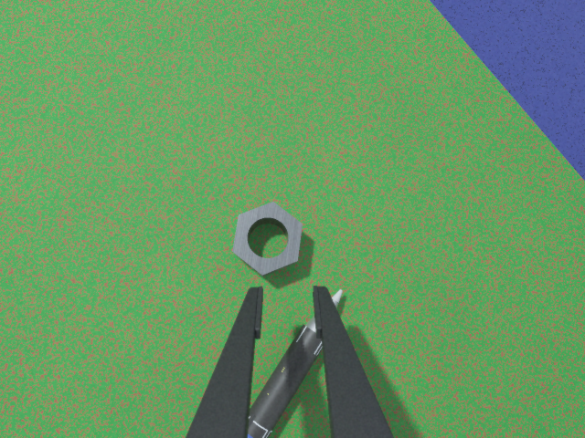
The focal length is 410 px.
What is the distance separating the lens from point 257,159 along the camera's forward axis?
22.6 centimetres

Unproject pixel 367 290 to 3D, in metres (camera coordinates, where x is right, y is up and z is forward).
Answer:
(0.040, -0.038, 0.215)

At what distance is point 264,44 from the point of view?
0.239 metres

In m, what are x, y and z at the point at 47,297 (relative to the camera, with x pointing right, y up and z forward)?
(-0.123, -0.040, 0.205)

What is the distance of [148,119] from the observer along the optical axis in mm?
226

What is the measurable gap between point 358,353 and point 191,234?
10.6 cm

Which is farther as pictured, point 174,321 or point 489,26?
point 489,26

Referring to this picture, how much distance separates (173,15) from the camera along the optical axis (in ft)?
0.786

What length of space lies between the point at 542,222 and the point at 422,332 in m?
0.093

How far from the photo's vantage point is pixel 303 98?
0.769ft

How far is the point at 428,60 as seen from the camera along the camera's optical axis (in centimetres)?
24.4

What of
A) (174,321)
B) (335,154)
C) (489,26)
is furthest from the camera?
(489,26)

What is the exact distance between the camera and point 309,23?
0.800ft

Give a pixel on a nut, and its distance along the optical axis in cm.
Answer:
(262,218), 20.3 cm

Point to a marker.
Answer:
(285, 380)

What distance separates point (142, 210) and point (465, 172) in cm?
18.0

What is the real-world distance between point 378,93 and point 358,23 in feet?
0.153

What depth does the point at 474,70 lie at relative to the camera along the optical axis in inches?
9.61

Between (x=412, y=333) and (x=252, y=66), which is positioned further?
(x=252, y=66)
